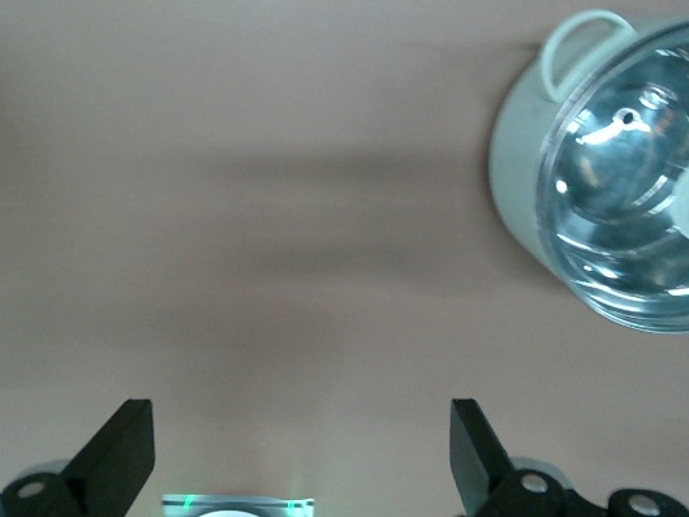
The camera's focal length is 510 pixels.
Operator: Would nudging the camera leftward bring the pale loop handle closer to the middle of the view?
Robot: no
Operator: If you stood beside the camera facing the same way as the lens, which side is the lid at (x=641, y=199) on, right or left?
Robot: right
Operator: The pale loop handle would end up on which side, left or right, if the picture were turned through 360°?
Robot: right
